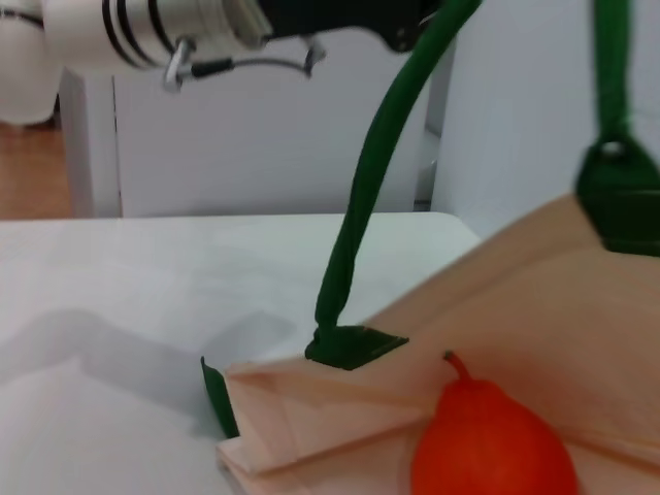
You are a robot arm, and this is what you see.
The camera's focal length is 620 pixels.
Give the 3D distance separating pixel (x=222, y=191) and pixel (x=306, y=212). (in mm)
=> 111
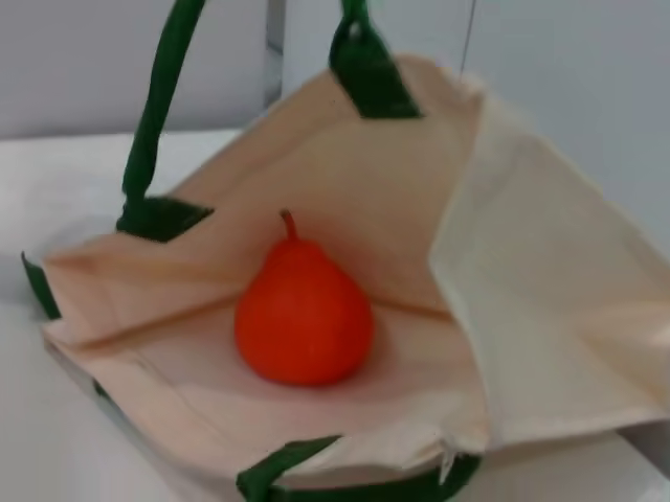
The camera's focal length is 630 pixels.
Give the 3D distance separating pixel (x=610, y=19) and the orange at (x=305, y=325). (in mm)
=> 267
